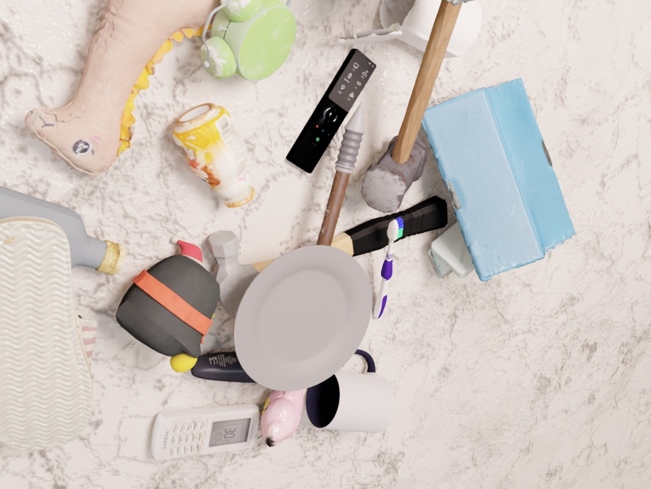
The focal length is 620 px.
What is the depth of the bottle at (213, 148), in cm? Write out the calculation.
Opposite edges: (191, 107), (240, 206)
True span ≈ 11.6 cm
Span in the image = √((240 - 191)² + (206 - 107)²) = 110 px
Depth = focal length · true span / span in the image = 620 · 11.6 / 110 = 65.4 cm
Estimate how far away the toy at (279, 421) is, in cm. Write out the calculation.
Opposite edges: (285, 391), (274, 445)
True span ≈ 7.2 cm
Span in the image = √((285 - 274)² + (445 - 391)²) = 55 px
Depth = focal length · true span / span in the image = 620 · 7.2 / 55 = 81.2 cm
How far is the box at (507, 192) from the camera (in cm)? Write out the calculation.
Opposite edges: (467, 92), (528, 264)
True span ≈ 23.4 cm
Span in the image = √((528 - 467)² + (264 - 92)²) = 182 px
Depth = focal length · true span / span in the image = 620 · 23.4 / 182 = 79.7 cm
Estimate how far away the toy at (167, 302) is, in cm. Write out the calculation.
Opposite edges: (197, 245), (151, 348)
True span ≈ 12.2 cm
Span in the image = √((197 - 151)² + (348 - 245)²) = 113 px
Depth = focal length · true span / span in the image = 620 · 12.2 / 113 = 66.9 cm
